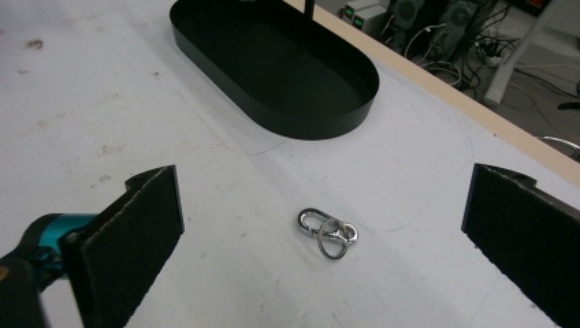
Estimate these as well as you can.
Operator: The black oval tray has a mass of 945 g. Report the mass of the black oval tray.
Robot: The black oval tray has a mass of 945 g.
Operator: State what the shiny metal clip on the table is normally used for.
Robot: It is normally used to fasten or hook things together, such as keys or straps.
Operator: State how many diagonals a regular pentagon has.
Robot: A regular pentagon has five diagonals.
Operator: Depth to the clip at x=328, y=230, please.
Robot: about 23.5 centimeters
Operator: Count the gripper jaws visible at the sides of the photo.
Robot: There are two gripper jaws.
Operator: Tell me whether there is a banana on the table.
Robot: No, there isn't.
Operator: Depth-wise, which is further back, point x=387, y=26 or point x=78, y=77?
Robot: point x=387, y=26
